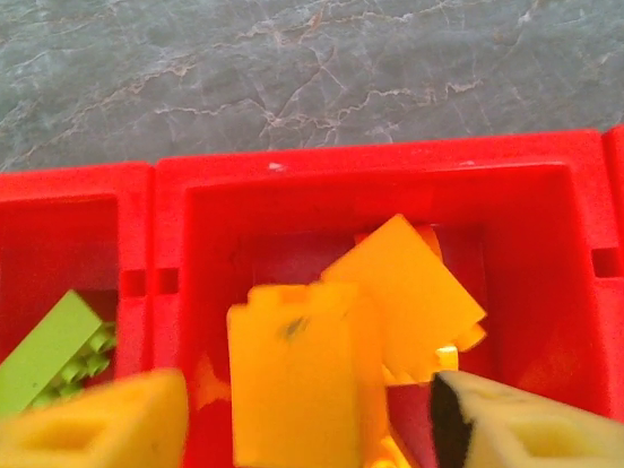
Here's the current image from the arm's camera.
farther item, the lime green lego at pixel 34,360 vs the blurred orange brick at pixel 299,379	The lime green lego
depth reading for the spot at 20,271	7.9 inches
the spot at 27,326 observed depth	7.8 inches
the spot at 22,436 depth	2.6 inches
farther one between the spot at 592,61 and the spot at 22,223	The spot at 592,61
